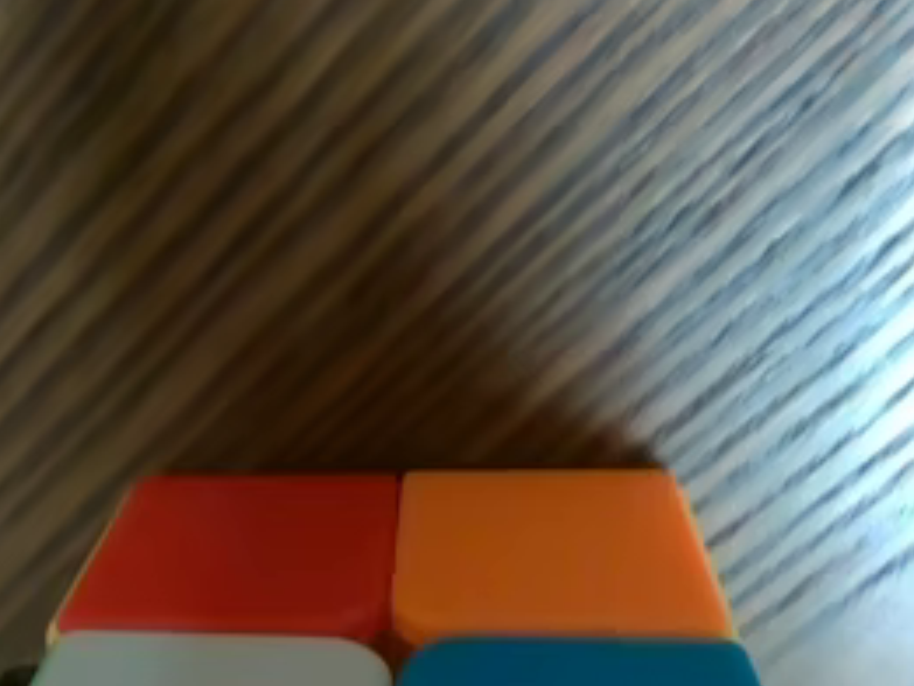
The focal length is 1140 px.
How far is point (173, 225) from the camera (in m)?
0.099
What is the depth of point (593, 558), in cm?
9.0
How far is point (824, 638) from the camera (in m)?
0.108
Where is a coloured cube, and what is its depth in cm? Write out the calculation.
Position in the image: (541, 551)
Edge pixels: (398, 560), (703, 550)
Apparent size = sqrt((703 - 398)**2 + (560 - 550)**2) = 305 px
Actual size ~ 2.5 cm
Distance = focal length * actual size / apparent size = 1140 * 2.5 / 305 = 9.3 cm
